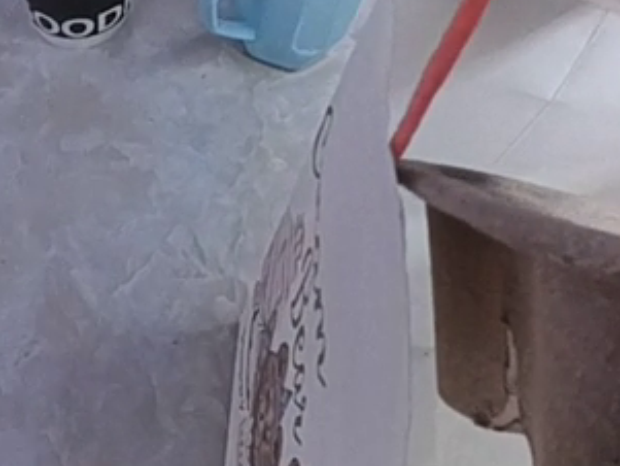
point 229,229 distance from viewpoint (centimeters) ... 39.7
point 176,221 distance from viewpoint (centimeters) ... 39.3
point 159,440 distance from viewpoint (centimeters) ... 34.1
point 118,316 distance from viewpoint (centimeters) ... 36.4
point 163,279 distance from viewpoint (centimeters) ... 37.8
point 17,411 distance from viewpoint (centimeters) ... 33.3
